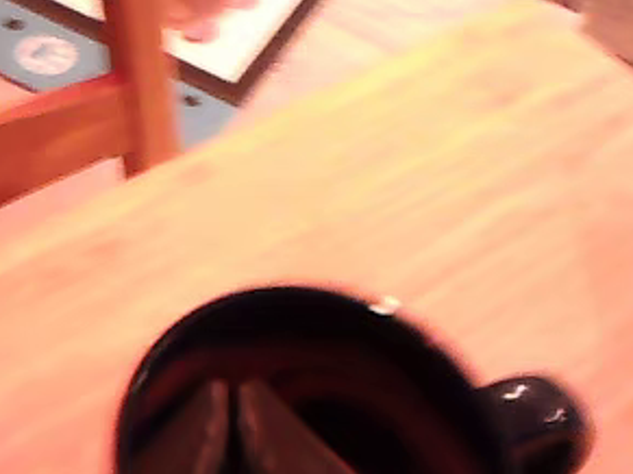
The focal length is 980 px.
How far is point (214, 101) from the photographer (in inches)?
54.28

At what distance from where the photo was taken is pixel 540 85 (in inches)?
16.50

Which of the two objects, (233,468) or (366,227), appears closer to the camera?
(233,468)

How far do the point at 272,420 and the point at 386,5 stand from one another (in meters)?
1.514

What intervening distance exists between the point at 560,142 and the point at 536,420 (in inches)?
7.74

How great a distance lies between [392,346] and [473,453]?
1.11 inches

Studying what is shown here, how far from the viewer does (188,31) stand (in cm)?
144.2

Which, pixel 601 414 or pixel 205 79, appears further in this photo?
pixel 205 79

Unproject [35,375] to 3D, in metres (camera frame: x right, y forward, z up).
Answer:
(-0.089, 0.305, -0.044)

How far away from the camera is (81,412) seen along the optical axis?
300mm

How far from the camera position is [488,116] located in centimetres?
40.4

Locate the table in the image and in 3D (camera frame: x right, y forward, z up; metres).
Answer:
[534,211], at (0.080, 0.377, 0.010)

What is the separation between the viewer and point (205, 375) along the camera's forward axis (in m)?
0.226

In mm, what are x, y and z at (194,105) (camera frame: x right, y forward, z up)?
(-171, 1370, 186)

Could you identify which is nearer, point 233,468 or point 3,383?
point 233,468

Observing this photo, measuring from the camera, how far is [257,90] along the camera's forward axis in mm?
1410

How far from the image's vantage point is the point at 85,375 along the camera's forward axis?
0.308 metres

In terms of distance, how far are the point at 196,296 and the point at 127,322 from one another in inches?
1.01
